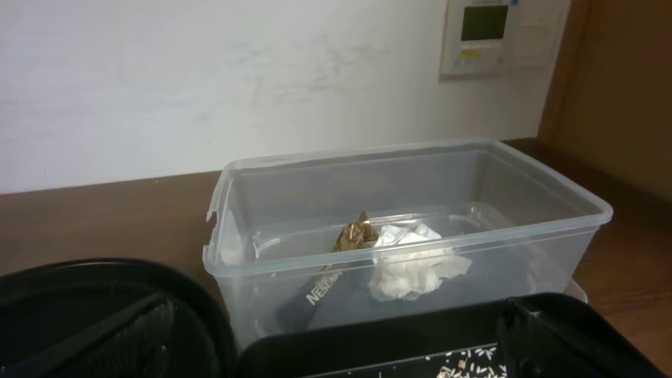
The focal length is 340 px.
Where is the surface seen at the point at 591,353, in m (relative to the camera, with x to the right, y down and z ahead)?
(0.048, 0.031, 0.063)

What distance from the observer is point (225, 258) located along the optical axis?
26.4 cm

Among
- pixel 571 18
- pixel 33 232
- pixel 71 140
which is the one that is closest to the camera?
pixel 33 232

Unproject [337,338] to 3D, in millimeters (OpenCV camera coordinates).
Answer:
(3, 112, 252)

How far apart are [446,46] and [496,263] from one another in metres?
0.45

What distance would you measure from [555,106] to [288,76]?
1.748 feet

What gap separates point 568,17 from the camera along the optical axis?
61.2 cm

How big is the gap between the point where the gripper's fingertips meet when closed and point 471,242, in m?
0.18

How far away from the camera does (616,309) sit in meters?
0.32

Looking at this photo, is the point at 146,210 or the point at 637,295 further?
the point at 146,210

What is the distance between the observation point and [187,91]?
545 millimetres

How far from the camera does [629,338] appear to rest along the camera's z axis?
287mm

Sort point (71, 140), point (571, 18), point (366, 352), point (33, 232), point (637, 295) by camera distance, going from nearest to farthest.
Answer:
point (366, 352) < point (637, 295) < point (33, 232) < point (71, 140) < point (571, 18)

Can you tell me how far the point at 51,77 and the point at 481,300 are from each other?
636 mm

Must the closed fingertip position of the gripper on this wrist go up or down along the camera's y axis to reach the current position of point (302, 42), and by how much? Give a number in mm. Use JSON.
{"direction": "up", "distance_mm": 269}

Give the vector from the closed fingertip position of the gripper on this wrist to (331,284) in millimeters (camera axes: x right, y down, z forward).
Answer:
(-1, 34, 149)

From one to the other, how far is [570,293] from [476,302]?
0.10 m

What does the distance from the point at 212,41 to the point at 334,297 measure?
44.7 cm

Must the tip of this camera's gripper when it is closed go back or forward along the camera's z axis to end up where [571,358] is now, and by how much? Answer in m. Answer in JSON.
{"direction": "back", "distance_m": 0.028}

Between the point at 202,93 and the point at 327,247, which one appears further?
the point at 202,93

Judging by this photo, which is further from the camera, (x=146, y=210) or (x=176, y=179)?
(x=176, y=179)

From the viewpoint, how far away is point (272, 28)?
529mm

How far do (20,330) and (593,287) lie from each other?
1.801 ft

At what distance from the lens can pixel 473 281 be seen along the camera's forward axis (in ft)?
0.91

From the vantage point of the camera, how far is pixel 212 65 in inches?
21.07

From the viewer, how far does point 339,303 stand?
25.7cm

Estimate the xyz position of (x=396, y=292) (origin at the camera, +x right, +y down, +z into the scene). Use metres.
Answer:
(0.050, 0.082, 0.267)
